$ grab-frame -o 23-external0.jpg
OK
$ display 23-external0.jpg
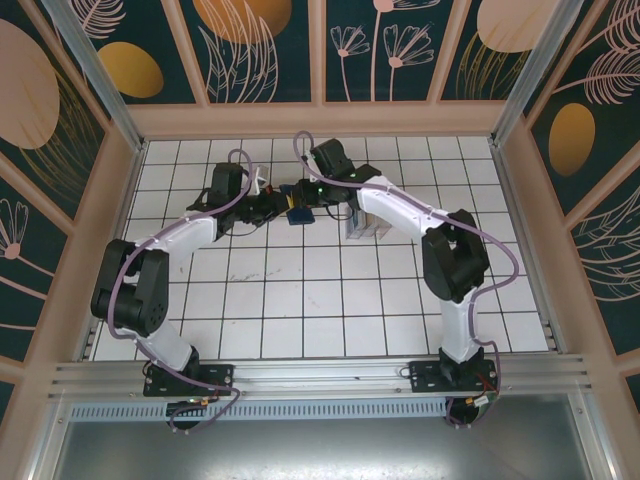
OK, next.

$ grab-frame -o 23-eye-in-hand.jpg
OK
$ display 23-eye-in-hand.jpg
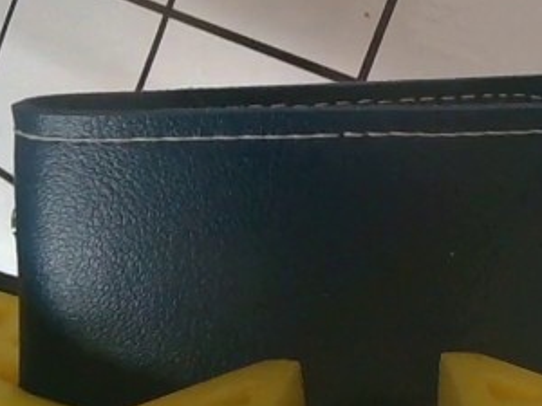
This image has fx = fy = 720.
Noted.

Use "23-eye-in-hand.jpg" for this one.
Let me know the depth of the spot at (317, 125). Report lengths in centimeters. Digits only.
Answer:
8.6
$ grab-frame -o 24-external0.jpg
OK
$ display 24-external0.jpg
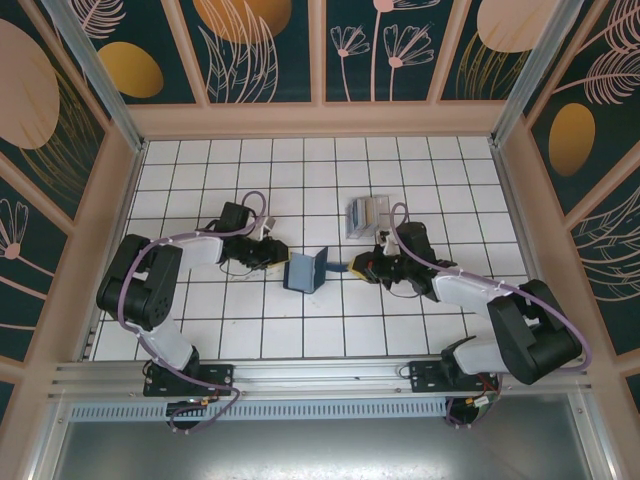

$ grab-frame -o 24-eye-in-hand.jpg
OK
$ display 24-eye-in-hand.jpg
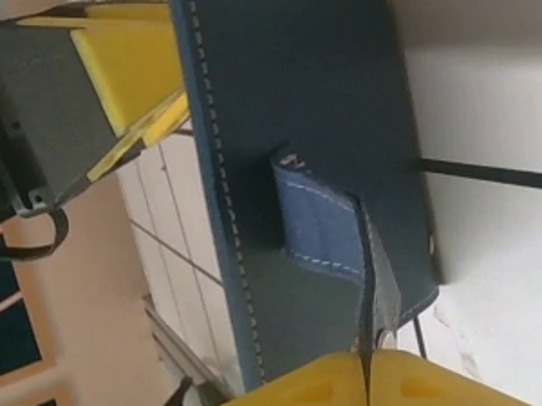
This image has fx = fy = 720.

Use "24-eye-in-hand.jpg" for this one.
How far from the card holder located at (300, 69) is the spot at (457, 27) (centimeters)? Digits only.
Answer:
4.0
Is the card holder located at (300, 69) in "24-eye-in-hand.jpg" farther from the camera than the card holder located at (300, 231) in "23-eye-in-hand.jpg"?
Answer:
yes
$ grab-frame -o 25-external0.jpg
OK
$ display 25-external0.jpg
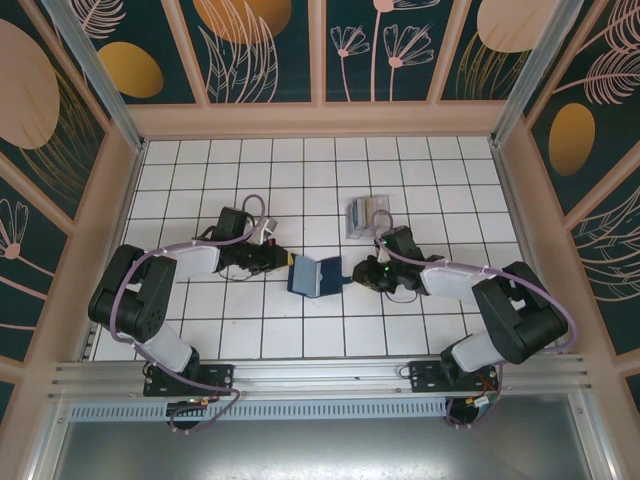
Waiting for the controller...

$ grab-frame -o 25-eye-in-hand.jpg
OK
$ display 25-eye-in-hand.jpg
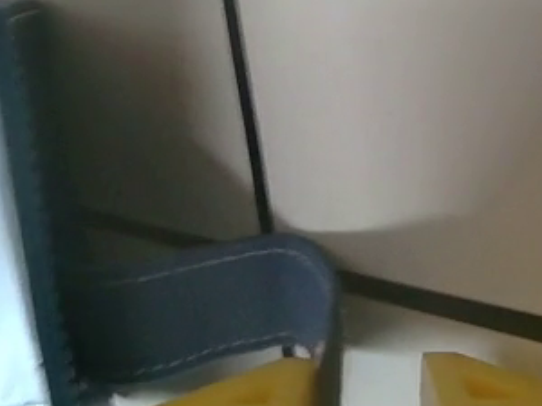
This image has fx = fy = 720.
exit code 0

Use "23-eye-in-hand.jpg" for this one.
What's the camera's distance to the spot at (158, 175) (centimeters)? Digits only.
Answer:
8.8
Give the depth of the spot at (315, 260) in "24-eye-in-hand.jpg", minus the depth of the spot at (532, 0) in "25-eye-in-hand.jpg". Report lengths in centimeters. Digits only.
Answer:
8.6
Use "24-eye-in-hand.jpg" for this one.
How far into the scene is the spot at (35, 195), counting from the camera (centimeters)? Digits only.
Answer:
24.5
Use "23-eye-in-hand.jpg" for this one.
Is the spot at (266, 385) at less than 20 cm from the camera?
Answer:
yes
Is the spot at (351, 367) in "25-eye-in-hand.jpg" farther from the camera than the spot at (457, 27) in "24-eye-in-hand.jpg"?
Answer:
no
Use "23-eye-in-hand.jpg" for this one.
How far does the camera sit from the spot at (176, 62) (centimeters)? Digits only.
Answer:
29.7
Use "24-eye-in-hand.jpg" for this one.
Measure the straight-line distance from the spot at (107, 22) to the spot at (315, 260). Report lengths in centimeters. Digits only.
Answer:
10.7
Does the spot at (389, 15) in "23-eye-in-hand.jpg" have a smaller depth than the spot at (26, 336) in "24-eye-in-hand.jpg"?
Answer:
yes
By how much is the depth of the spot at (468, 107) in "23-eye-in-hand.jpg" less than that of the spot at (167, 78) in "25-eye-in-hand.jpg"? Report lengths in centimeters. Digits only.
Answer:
5.1
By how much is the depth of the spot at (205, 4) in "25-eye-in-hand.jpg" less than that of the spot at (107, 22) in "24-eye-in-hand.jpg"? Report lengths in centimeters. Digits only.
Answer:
9.9
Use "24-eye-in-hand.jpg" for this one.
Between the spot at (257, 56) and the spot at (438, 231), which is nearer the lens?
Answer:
spot at (257, 56)
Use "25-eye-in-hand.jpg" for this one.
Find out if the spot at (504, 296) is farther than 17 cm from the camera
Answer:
no
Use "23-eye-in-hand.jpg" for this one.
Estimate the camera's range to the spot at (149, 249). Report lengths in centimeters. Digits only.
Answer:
9.0
